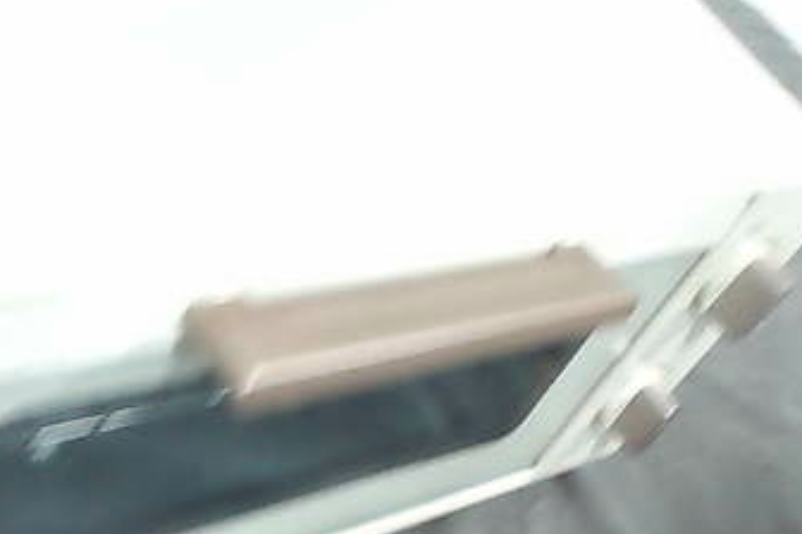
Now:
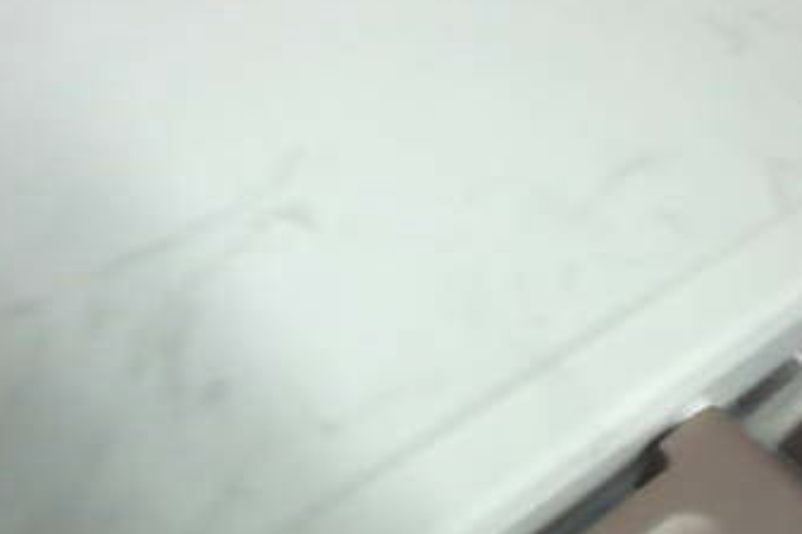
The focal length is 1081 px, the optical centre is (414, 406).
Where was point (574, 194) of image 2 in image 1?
[538, 136]
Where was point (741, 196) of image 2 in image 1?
[613, 163]
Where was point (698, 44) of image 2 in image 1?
[603, 105]
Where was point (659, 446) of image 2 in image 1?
[559, 252]
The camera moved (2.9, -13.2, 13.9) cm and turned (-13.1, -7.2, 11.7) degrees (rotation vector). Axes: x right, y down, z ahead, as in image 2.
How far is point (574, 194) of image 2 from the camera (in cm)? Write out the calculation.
Match in image 1: (538, 136)
Lens distortion: small
Corrected for the turn = (538, 136) rotated by (13.1, 7.2, -11.7) degrees = (605, -193)
Disparity in y = -193 - 194 = -387 px
Pixels from centre = -193 - 406 = -599 px
Depth = (focal length * move down - pixels from centre * move ahead) / disparity = (1081 * (-13.2) - (-599) * 13.9) / (-387) = (-14269.2 - (-8326.1)) / (-387) = -5943.1 / (-387) = 15.4 cm
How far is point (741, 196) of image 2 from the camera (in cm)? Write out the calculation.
Match in image 1: (613, 163)
Lens distortion: small
Corrected for the turn = (613, 163) rotated by (13.1, 7.2, -11.7) degrees = (694, -183)
Disparity in y = -183 - 196 = -379 px
Pixels from centre = -183 - 406 = -589 px
Depth = (focal length * move down - pixels from centre * move ahead) / disparity = (1081 * (-13.2) - (-589) * 13.9) / (-379) = (-14269.2 - (-8187.1)) / (-379) = -6082.1 / (-379) = 16.0 cm
